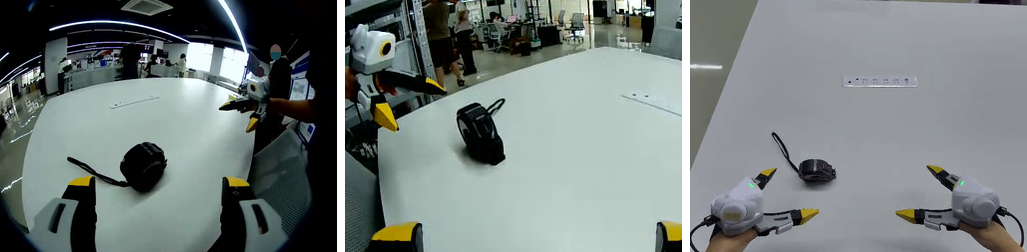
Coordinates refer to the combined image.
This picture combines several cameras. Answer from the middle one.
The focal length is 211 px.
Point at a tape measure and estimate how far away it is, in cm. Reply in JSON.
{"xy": [480, 132], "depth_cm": 31.7}
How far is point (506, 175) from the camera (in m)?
0.311
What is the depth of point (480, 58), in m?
4.694
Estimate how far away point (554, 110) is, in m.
0.474
